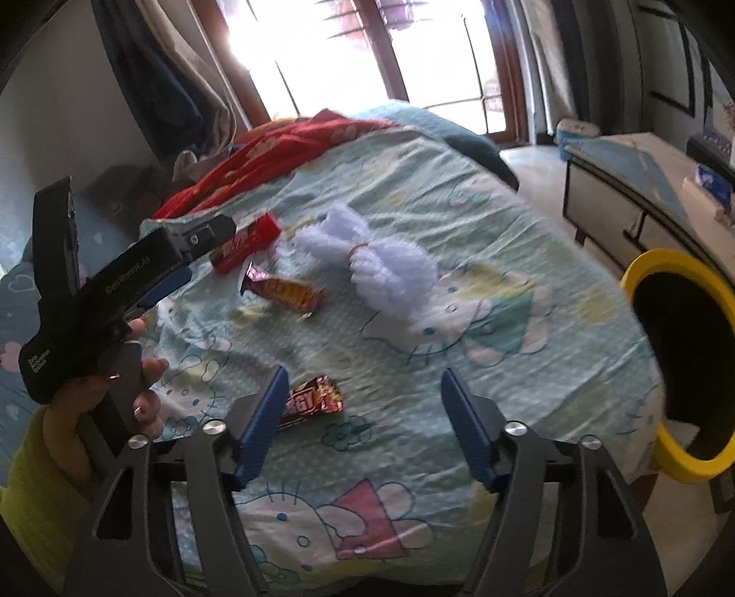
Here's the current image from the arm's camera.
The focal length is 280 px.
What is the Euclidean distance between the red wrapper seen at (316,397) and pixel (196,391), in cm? roughly 12.8 cm
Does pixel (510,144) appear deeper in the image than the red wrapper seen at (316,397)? Yes.
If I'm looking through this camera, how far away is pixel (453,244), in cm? Pixel (453,244) sits about 22.5 cm away.
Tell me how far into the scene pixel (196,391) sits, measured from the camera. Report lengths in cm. Approximately 20.3 cm.
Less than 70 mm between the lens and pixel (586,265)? No.
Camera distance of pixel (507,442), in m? Around 0.067 m.
